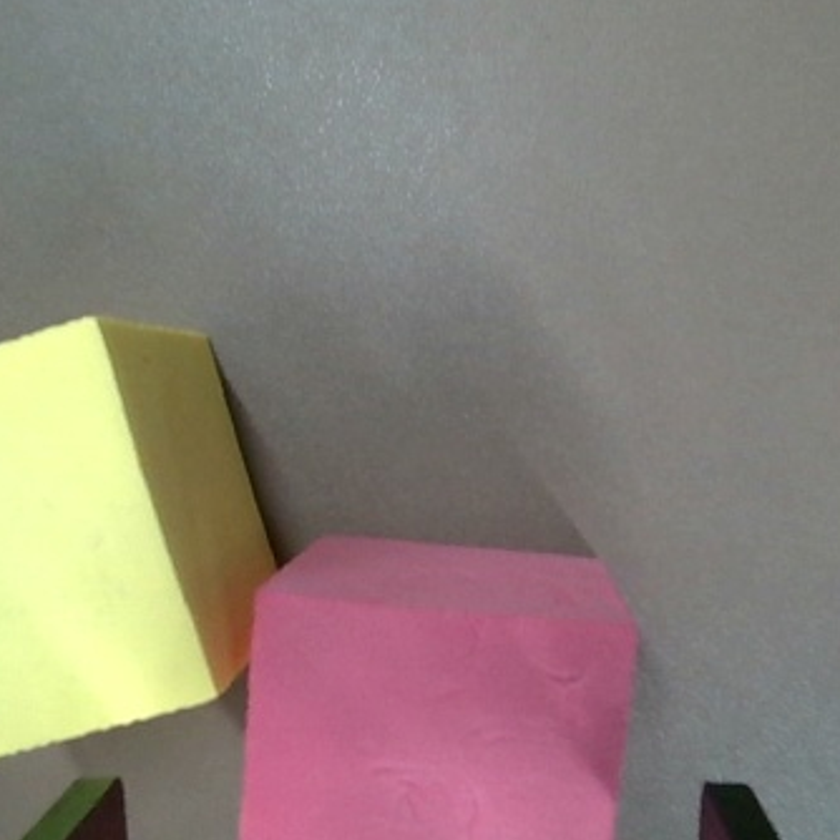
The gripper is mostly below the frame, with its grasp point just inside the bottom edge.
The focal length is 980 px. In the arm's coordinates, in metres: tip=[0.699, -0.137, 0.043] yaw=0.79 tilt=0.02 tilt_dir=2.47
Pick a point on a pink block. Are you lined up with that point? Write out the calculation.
Pink block: at (441, 690)
Going straight down, the gripper lands at: (412, 836)
Gap right in the image ≈ 0.006 m
Gap up in the image ≈ 0.028 m
Image right, in the arm's axes = (cos(yaw), sin(yaw)) = (cos(0.79), sin(0.79)) = (0.704, 0.710)
Image up, in the arm's axes = (-sin(yaw), cos(yaw)) = (-0.710, 0.704)
Move = gap right × image right + gap up × image up = 0.006 × (0.704, 0.710) + 0.028 × (-0.710, 0.704) = (-0.016, 0.024) m
Goal = tip + move = (0.699, -0.137) + (-0.016, 0.024) = (0.683, -0.113) m
Distance to move = √((-0.016)² + 0.024²) = 0.029 m
Lined up (within 0.02 m)? 0.029 ≥ 0.02, so no
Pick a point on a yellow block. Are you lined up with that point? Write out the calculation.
Yellow block: at (21, 534)
Going straight down, the gripper lands at: (412, 836)
Gap right in the image ≈ -0.058 m
Gap up in the image ≈ 0.054 m
Image right, in the arm's axes = (cos(yaw), sin(yaw)) = (cos(0.79), sin(0.79)) = (0.704, 0.710)
Image up, in the arm's axes = (-sin(yaw), cos(yaw)) = (-0.710, 0.704)
Move = gap right × image right + gap up × image up = -0.058 × (0.704, 0.710) + 0.054 × (-0.710, 0.704) = (-0.079, -0.003) m
Goal = tip + move = (0.699, -0.137) + (-0.079, -0.003) = (0.620, -0.140) m
Distance to move = √((-0.079)² + (-0.003)²) = 0.079 m
Lined up (within 0.02 m)? 0.079 ≥ 0.02, so no
